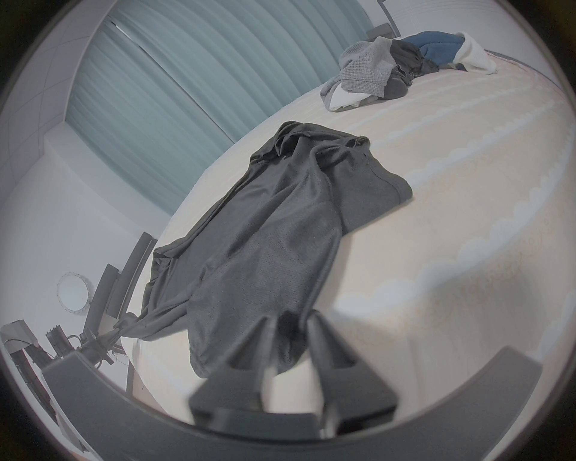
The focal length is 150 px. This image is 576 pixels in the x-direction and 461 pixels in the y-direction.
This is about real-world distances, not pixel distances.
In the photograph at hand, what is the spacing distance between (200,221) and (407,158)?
392mm

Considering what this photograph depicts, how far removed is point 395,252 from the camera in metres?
0.09

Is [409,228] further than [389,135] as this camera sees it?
No

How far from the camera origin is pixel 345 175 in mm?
158

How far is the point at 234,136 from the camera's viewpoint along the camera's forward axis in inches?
53.09

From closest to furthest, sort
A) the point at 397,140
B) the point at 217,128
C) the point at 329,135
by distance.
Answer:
the point at 397,140 < the point at 329,135 < the point at 217,128

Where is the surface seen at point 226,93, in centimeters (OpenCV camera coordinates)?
(-53.5, -120.5, 103.5)

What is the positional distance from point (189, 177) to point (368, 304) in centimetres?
213.0

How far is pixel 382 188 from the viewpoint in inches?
4.51

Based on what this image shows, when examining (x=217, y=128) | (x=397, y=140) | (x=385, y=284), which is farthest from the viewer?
(x=217, y=128)

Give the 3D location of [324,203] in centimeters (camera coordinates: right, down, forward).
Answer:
(3.3, -2.5, 13.7)

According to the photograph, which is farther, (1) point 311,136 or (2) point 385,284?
(1) point 311,136

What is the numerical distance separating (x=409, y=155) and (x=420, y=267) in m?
0.11

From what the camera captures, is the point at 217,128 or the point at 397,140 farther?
the point at 217,128

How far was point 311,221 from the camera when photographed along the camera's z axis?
13.8 cm

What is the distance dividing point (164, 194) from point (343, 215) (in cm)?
250.8

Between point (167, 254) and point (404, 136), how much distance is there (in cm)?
48.4

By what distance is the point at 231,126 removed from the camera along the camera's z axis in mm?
1272

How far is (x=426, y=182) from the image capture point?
0.309 ft

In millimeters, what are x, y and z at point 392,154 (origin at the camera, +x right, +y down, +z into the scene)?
(107, -77, 130)

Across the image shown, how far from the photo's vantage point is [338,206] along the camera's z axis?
14.4 cm

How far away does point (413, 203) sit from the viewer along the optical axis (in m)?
0.09

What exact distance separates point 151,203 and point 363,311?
2.82 m
